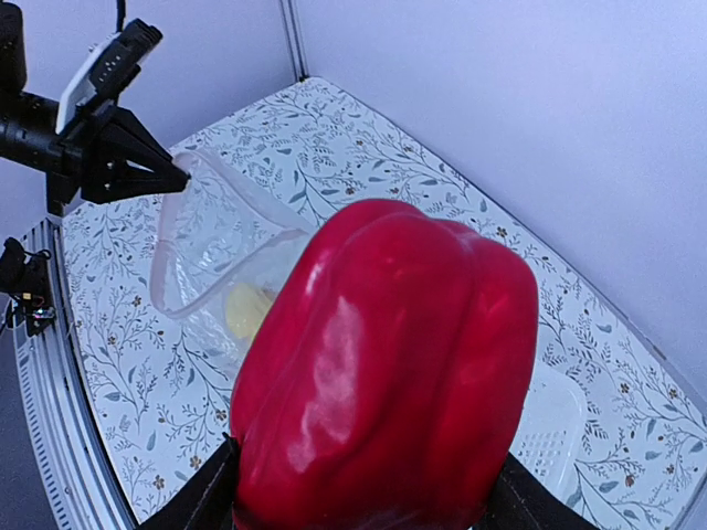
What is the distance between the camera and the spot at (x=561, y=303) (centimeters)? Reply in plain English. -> Seen from the camera, the spot at (x=561, y=303) lies at a depth of 47.8 cm.
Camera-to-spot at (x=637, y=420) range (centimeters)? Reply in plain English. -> The distance from the camera to the spot at (x=637, y=420) is 37.3 cm.
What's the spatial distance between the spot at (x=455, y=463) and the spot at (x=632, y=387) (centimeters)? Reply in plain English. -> The spot at (x=455, y=463) and the spot at (x=632, y=387) are 50.2 cm apart.
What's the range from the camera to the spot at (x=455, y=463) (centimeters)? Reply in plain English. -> From the lens, the spot at (x=455, y=463) is about 7.0 cm away.
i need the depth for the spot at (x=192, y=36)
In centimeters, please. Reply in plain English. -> Seen from the camera, the spot at (x=192, y=36) lies at a depth of 65.3 cm.
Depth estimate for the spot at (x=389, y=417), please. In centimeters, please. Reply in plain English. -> The camera sees the spot at (x=389, y=417) at a depth of 6.2 cm.
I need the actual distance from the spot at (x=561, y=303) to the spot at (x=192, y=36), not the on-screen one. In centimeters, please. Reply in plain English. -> The distance of the spot at (x=561, y=303) from the spot at (x=192, y=36) is about 85.4 cm.
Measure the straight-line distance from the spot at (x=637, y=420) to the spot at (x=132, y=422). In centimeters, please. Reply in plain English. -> The 3D distance between the spot at (x=637, y=420) and the spot at (x=132, y=422) comes to 69.0 cm.
